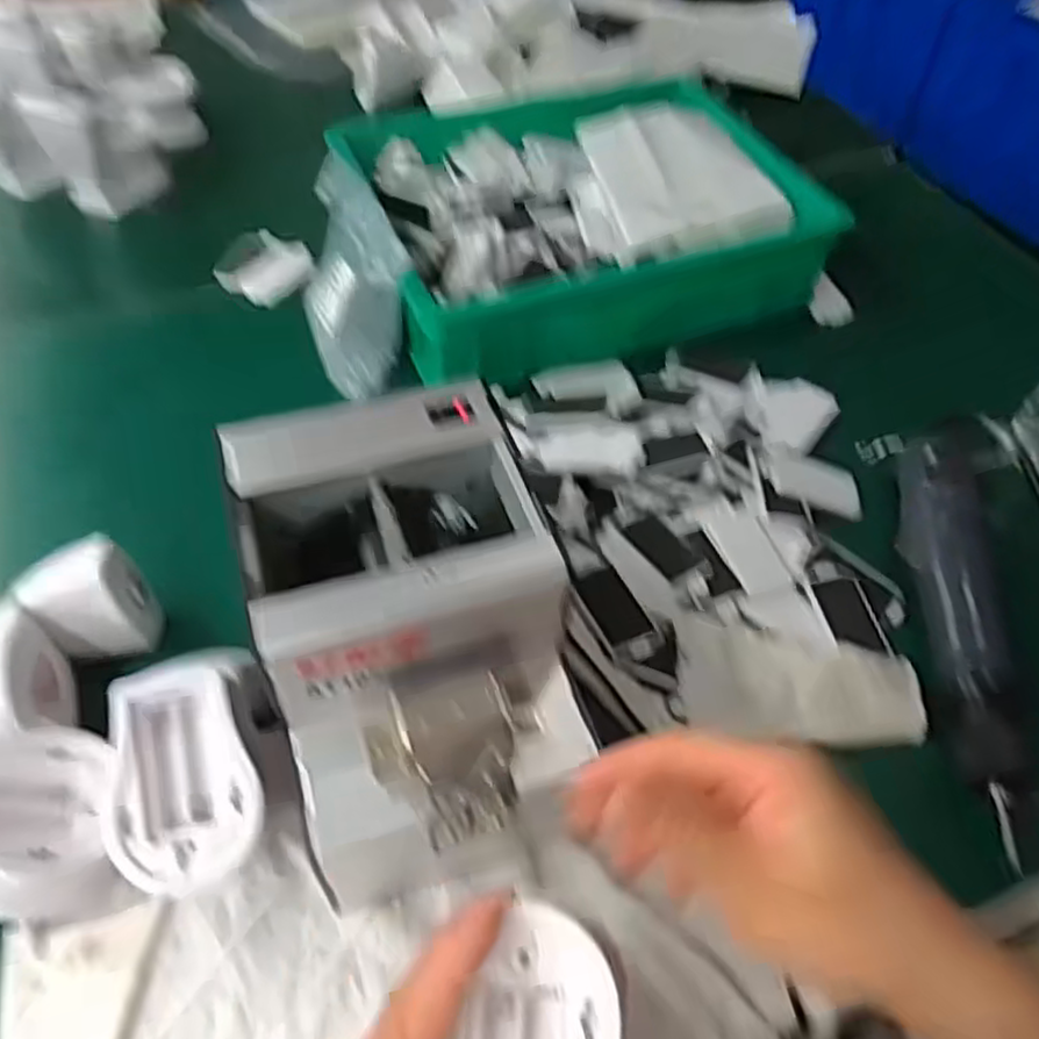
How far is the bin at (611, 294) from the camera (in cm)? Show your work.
Edge pixels: (326, 267), (843, 203)
Actual size ~ 41.8 cm
Size in the image = sqrt((843 - 326)**2 + (267 - 203)**2) = 521 px
Focal length ~ 830 px
Distance = focal length * actual size / size in the image = 830 * 41.8 / 521 = 66.6 cm
